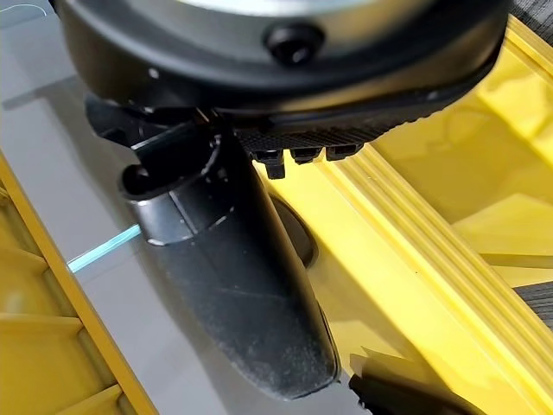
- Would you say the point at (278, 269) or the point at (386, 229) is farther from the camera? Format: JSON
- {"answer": "point at (386, 229)"}
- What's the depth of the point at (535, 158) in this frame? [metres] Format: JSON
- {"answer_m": 0.456}
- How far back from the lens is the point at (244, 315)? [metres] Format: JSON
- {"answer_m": 0.073}
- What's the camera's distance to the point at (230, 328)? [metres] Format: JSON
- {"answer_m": 0.074}
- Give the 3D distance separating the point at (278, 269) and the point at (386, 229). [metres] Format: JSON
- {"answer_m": 0.183}
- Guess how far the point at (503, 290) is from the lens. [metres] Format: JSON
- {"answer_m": 0.220}
